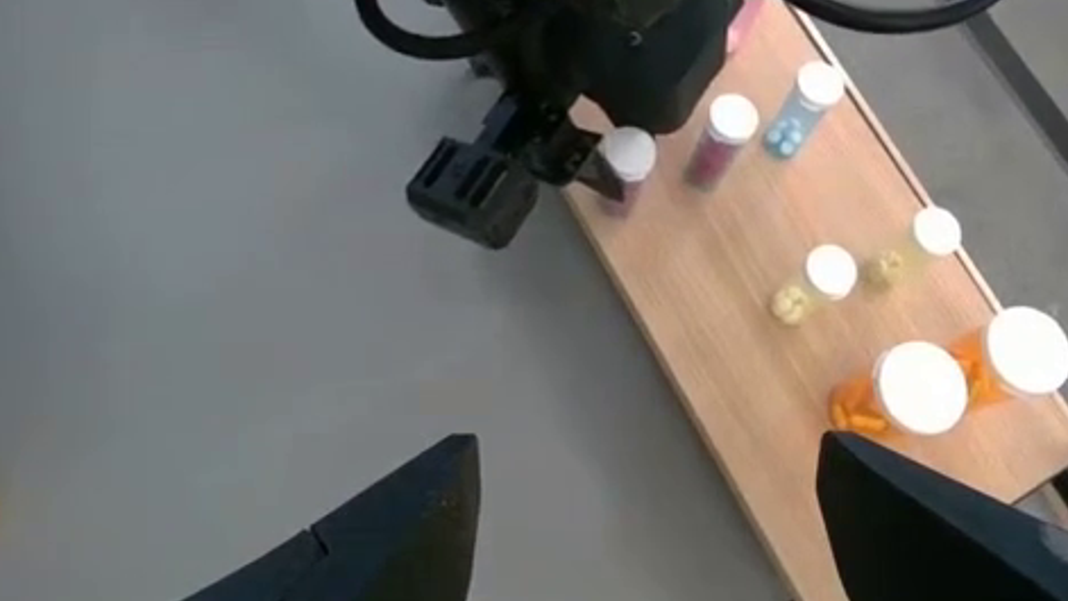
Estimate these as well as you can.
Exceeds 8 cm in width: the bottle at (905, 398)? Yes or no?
No.
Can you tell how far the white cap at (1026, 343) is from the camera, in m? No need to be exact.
0.36 m or so.
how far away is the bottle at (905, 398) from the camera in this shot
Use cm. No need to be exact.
It's 35 cm away.
